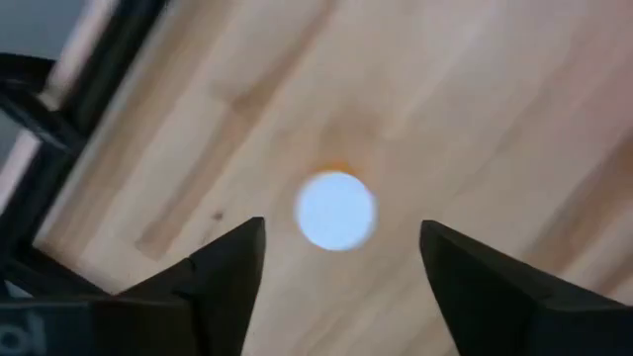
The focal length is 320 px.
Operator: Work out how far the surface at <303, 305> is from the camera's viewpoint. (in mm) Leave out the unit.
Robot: 266
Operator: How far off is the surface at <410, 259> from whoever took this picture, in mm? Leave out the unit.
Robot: 254
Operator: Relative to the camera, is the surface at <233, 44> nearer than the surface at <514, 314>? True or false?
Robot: False.
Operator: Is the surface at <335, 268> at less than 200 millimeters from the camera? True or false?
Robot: False.
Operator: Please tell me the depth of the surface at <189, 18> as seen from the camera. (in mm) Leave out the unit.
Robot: 222
